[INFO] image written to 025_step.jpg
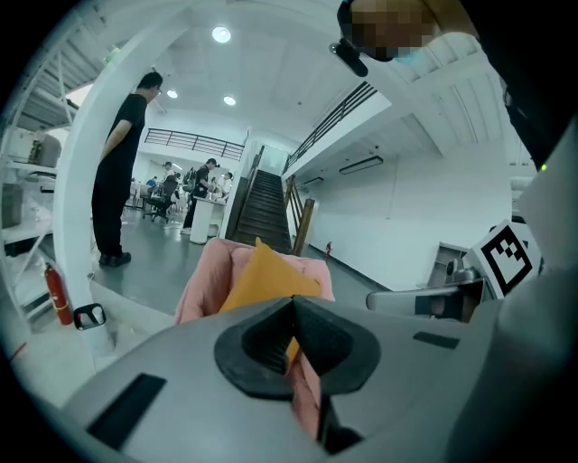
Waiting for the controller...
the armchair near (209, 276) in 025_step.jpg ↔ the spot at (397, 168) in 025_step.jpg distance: 3.37 m
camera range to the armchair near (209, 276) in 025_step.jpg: 0.48 m
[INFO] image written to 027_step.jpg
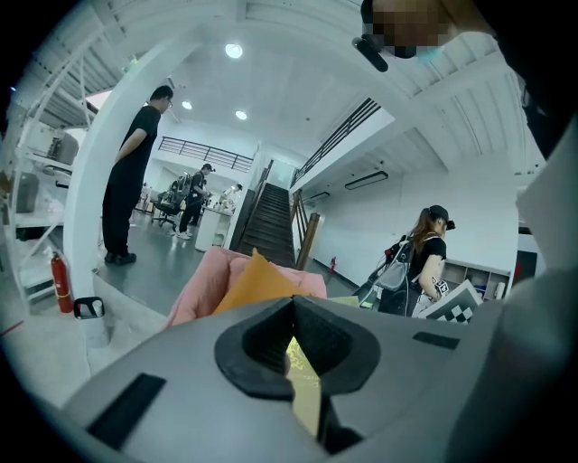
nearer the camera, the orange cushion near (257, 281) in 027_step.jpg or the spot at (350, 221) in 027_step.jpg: the orange cushion near (257, 281) in 027_step.jpg
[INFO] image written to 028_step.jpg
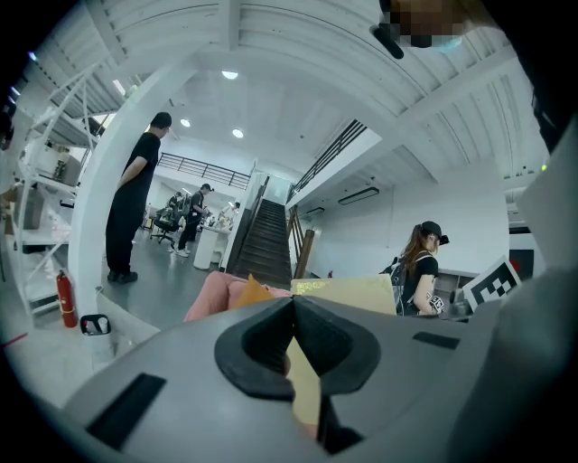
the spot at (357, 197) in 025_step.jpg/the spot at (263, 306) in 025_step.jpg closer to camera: the spot at (263, 306) in 025_step.jpg
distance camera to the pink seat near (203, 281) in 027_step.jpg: 0.49 m
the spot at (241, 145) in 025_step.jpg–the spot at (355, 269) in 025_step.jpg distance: 6.35 m
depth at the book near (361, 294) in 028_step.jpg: 0.16 m
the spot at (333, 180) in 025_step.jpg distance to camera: 4.24 m
